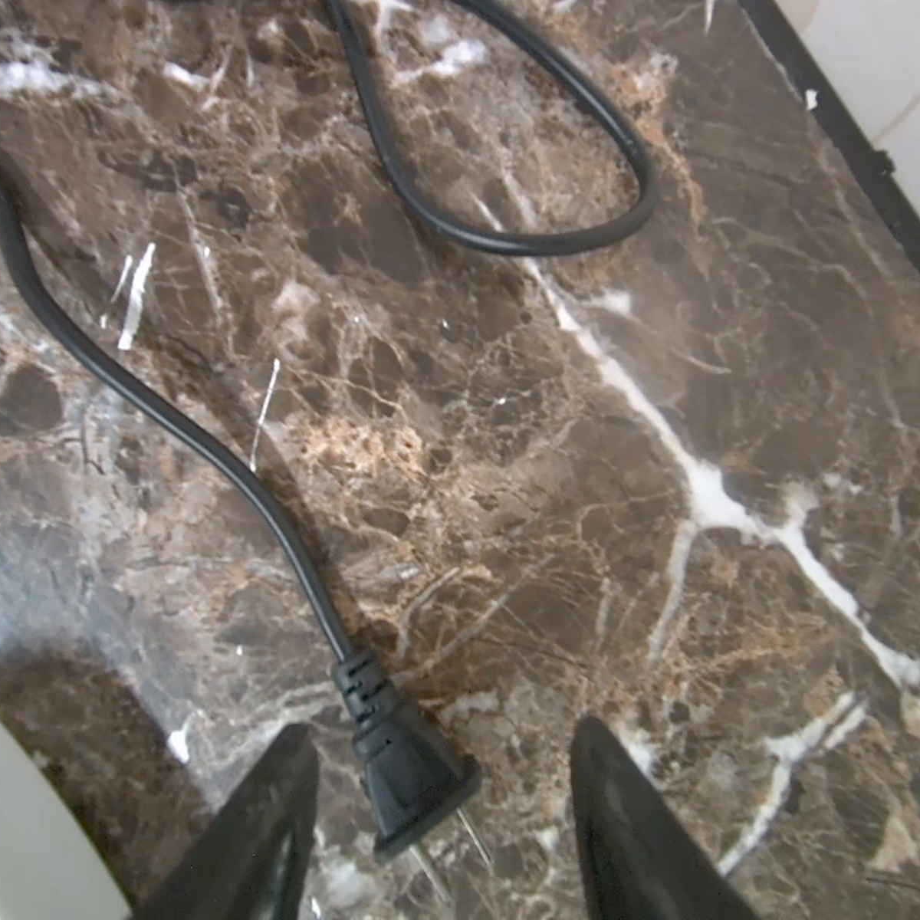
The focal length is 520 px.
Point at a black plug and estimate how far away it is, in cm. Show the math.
Location: (419, 780)
Edge pixels: (364, 785), (474, 759)
Apparent size = √((474 − 364)² + (785 − 759)²) = 113 px
Actual size ≈ 2.7 cm
Distance from the camera = focal length × actual size ÷ apparent size = 520 × 2.7 ÷ 113 = 12.4 cm
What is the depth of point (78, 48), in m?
0.132
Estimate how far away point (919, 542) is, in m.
0.151
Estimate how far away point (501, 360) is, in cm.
14.0
